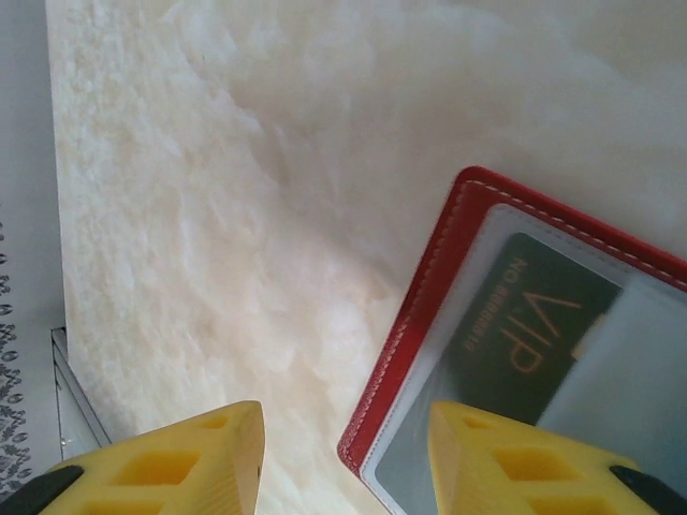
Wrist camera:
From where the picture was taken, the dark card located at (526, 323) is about 3.6 in away.
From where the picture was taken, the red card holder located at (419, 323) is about 4.5 in away.
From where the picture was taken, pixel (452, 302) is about 4.1 in away.
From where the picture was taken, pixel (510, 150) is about 3.7 in away.
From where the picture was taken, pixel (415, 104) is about 4.3 in away.
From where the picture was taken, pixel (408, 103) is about 4.4 in away.
